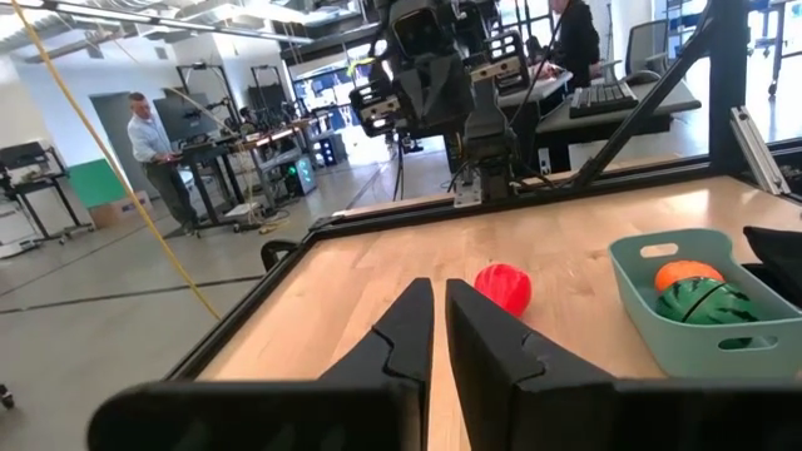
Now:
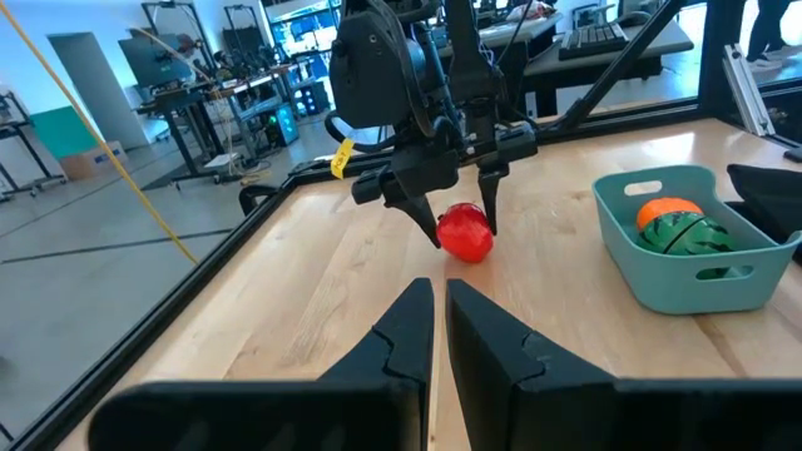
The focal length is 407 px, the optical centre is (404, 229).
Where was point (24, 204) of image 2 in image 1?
[52, 252]
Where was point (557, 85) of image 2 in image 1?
[569, 141]
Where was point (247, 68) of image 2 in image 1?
[269, 122]
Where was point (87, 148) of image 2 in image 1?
[115, 198]
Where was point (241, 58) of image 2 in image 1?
[264, 113]
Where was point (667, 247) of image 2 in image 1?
[687, 313]
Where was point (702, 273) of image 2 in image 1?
[725, 343]
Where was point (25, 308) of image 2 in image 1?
[44, 356]
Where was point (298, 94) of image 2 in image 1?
[317, 146]
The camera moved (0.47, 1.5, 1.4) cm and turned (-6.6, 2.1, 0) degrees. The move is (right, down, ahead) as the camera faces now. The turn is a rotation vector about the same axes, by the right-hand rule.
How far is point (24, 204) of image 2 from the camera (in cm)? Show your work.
Match in image 1: (52, 252)
Lens distortion: small
Corrected for the turn = (52, 252) rotated by (6.6, -2.1, 0) degrees = (25, 205)
Disparity in x = 25 - 24 = 1 px, too small to triangulate
Depth by eye ~ 521.2 cm
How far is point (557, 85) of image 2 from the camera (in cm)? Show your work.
Match in image 1: (569, 141)
Lens distortion: small
Corrected for the turn = (569, 141) rotated by (6.6, -2.1, 0) degrees = (557, 92)
Disparity in y = 92 - 85 = 7 px, too small to triangulate
Depth by eye ~ 106.2 cm
